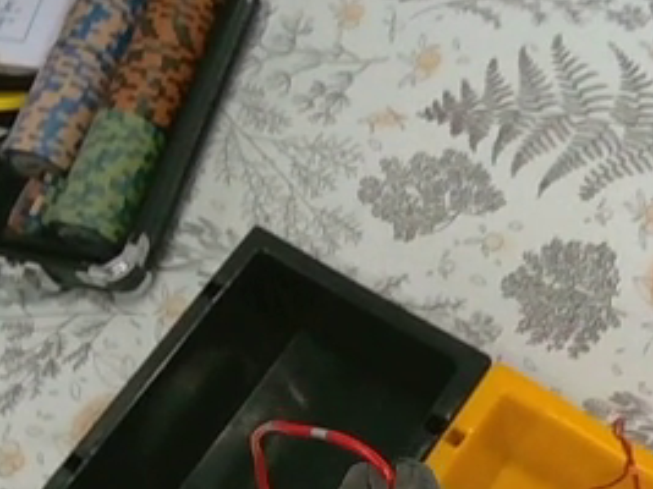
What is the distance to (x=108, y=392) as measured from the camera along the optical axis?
1.576 ft

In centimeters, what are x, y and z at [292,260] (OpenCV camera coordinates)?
(-1.4, 0.7, 40.4)

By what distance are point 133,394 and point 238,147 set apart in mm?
190

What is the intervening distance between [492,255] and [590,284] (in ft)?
0.165

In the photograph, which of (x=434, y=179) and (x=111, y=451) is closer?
(x=111, y=451)

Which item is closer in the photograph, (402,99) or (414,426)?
(414,426)

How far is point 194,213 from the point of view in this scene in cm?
52.3

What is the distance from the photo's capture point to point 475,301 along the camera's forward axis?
46.4 cm

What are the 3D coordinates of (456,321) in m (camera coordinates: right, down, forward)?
(0.063, 0.037, 0.461)

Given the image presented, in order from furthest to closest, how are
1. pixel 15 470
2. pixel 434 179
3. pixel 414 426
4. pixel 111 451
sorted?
pixel 434 179, pixel 15 470, pixel 414 426, pixel 111 451

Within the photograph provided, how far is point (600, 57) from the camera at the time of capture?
0.522 meters

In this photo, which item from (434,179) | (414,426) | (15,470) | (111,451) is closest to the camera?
(111,451)

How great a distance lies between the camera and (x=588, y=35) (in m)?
0.531

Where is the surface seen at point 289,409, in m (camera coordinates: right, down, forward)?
(-0.017, 0.078, 0.453)

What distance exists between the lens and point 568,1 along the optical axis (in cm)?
54.5

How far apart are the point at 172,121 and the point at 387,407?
19.1cm

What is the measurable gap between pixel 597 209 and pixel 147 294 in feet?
0.763

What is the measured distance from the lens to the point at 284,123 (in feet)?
1.775

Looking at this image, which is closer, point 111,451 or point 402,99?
point 111,451

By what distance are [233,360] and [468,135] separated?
0.585ft

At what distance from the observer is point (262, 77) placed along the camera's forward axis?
561 mm

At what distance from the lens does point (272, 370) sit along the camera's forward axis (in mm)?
465

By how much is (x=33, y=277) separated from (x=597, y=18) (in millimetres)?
329
